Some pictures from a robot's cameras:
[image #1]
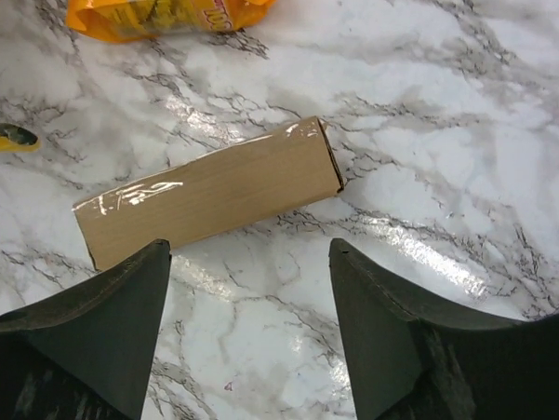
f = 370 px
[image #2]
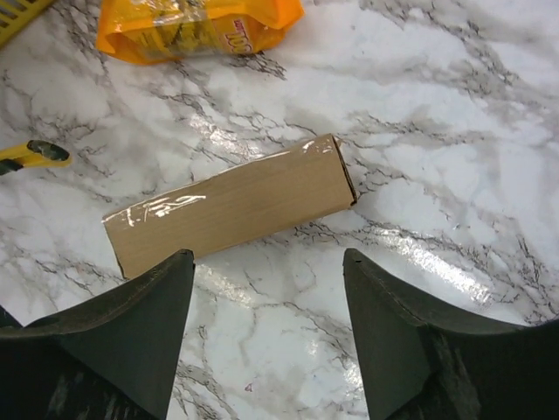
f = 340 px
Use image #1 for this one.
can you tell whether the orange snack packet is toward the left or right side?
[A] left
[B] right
A
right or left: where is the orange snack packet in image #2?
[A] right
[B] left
B
